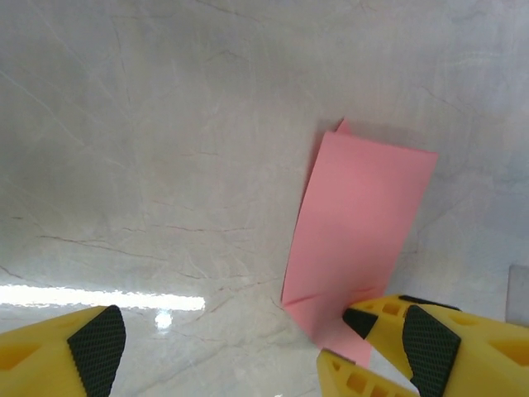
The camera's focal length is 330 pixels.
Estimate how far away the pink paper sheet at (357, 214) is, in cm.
21.8
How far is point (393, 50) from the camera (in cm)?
18.1
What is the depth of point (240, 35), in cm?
13.1
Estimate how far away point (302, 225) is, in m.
0.181
